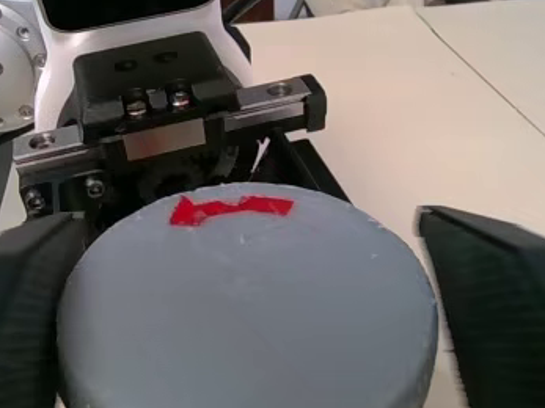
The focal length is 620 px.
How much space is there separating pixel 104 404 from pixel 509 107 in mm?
495

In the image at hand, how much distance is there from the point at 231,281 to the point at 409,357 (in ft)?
0.075

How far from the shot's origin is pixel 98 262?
8.4 centimetres

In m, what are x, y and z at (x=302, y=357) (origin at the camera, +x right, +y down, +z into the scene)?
(0.003, 0.017, 0.072)

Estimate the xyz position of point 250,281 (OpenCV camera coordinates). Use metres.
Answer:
(-0.003, 0.010, 0.079)

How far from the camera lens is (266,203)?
9.4 centimetres

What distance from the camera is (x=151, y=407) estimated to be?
0.068 m

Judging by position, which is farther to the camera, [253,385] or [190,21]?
[190,21]

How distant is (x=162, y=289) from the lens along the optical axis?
7.9 cm

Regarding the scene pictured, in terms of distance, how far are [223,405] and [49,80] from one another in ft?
0.391

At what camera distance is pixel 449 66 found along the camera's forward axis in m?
0.566

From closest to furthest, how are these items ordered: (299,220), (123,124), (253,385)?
(253,385), (299,220), (123,124)

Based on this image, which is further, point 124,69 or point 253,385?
point 124,69

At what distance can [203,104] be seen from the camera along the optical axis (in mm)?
135

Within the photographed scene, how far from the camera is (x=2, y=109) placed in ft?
0.718

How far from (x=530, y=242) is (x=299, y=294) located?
3.3 cm

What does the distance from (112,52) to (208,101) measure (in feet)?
0.104

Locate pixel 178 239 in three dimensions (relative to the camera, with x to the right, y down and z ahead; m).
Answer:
(-0.013, 0.005, 0.085)

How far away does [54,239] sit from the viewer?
8.3 cm

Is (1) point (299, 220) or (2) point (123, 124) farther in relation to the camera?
(2) point (123, 124)

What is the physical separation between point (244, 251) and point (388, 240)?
0.020 m

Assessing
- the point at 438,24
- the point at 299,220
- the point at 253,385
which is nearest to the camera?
the point at 253,385

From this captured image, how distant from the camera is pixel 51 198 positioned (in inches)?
5.40
